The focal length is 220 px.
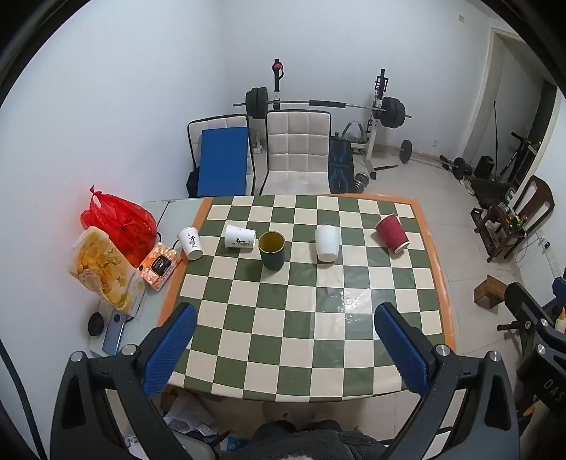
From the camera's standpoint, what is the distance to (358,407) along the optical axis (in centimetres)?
87.2

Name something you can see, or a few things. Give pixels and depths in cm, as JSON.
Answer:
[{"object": "checkered table", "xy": [301, 318], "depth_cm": 54.1}, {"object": "snack bag", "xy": [103, 269], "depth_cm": 40.6}, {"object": "phone", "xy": [113, 334], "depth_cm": 48.3}, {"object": "orange box", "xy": [159, 264], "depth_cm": 58.6}, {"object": "red ribbed cup", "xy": [392, 234], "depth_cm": 62.6}, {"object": "red plastic bag", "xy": [119, 223], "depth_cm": 54.7}]

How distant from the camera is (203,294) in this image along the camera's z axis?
0.587 metres

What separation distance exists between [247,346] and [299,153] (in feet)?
3.862

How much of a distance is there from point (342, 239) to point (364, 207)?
189 millimetres

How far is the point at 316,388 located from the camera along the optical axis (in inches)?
16.86

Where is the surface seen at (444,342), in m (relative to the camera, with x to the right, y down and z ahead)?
(0.470, 0.302, 0.457)

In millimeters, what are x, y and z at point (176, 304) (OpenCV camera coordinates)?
(-317, 188, 563)

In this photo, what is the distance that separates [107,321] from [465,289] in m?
2.183

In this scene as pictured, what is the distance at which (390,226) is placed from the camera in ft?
2.067

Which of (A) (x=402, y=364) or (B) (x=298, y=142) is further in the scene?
(B) (x=298, y=142)

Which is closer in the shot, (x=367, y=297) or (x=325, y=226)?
(x=367, y=297)

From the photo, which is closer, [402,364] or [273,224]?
[402,364]

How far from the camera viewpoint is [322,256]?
0.608m

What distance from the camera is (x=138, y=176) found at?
788 millimetres

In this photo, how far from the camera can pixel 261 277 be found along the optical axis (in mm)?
618

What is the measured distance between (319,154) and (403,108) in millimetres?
1151

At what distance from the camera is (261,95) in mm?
1613
